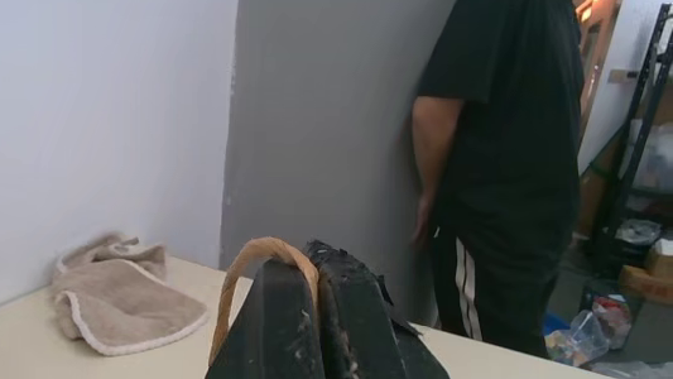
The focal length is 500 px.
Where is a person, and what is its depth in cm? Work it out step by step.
Location: (496, 137)
Edge pixels: (417, 90), (578, 133)
Apparent size = sqrt((578 - 417)^2 + (133 - 90)^2) = 167 px
True size ≈ 29.5 cm
Distance from the camera = focal length * true size / apparent size = 500 * 29.5 / 167 = 88.3 cm
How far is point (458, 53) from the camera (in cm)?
84.9
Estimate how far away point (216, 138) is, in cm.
101.4
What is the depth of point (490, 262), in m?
0.934
